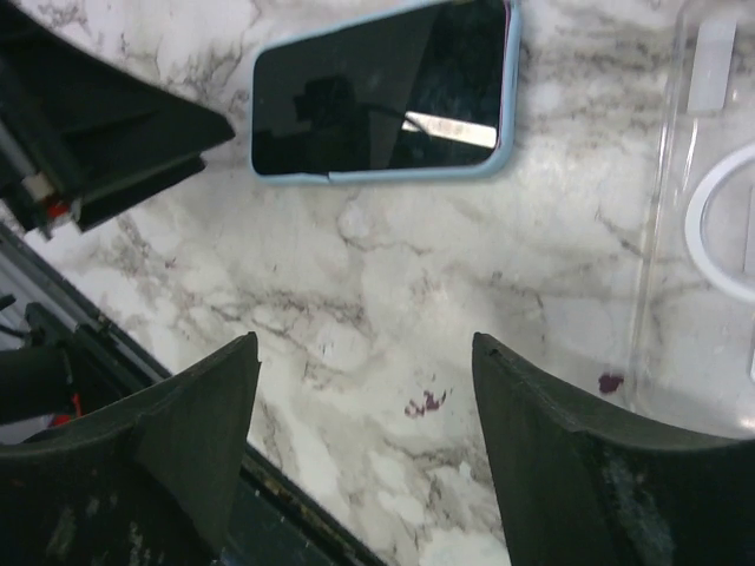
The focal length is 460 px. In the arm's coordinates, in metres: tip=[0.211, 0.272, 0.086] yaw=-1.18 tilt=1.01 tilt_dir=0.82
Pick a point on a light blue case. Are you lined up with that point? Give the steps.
Light blue case: pixel (493, 164)
Where the gripper would land if lowered straight down: (459, 329)
Gap right in the picture ≈ 0.023 m
Gap up in the picture ≈ 0.068 m
Picture right, in the arm's axes = (cos(yaw), sin(yaw)) = (cos(-1.18), sin(-1.18)) = (0.381, -0.925)
Picture up, in the arm's axes = (-sin(yaw), cos(yaw)) = (0.925, 0.381)
Move = gap right × picture right + gap up × picture up = 0.023 × (0.381, -0.925) + 0.068 × (0.925, 0.381) = (0.072, 0.005) m
New position = tip + move = (0.211, 0.272) + (0.072, 0.005) = (0.283, 0.277) m
Length of the move = √(0.072² + 0.005²) = 0.072 m
Lined up (within 0.02 m)? 0.072 ≥ 0.02, so no
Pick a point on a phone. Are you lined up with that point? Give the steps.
Phone: pixel (399, 94)
Where the gripper would land if lowered straight down: (459, 329)
Gap right in the picture ≈ -0.018 m
Gap up in the picture ≈ 0.106 m
Picture right, in the arm's axes = (cos(yaw), sin(yaw)) = (cos(-1.18), sin(-1.18)) = (0.381, -0.925)
Picture up, in the arm's axes = (-sin(yaw), cos(yaw)) = (0.925, 0.381)
Move = gap right × picture right + gap up × picture up = -0.018 × (0.381, -0.925) + 0.106 × (0.925, 0.381) = (0.091, 0.057) m
New position = tip + move = (0.211, 0.272) + (0.091, 0.057) = (0.302, 0.329) m
Length of the move = √(0.091² + 0.057²) = 0.107 m
Lined up (within 0.02 m)? 0.107 ≥ 0.02, so no
